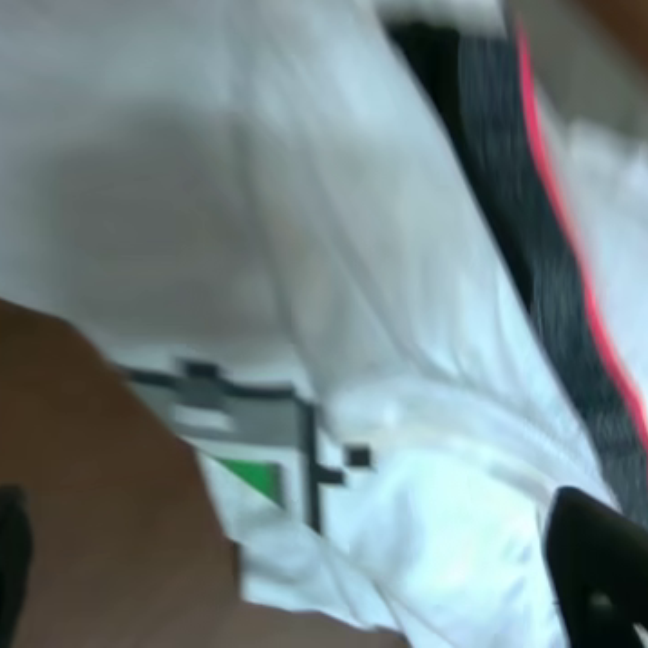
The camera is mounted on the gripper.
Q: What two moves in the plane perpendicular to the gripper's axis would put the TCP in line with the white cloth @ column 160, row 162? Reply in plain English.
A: Shift 2.1 inches to the left and 1.2 inches up.
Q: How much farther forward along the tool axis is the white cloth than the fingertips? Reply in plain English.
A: Roughly 6.8 inches.
